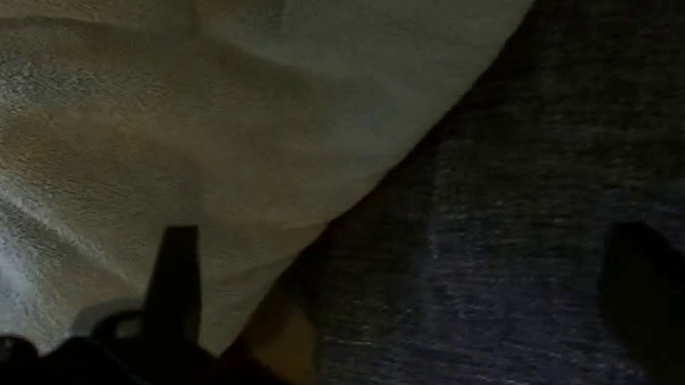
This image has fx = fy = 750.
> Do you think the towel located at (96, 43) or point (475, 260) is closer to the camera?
the towel located at (96, 43)
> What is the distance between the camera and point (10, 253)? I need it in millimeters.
385 mm
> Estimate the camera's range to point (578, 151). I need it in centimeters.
38.0 cm
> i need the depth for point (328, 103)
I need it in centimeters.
41.7 cm
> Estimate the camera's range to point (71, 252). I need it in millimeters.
388 mm
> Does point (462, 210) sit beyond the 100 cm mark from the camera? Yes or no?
no
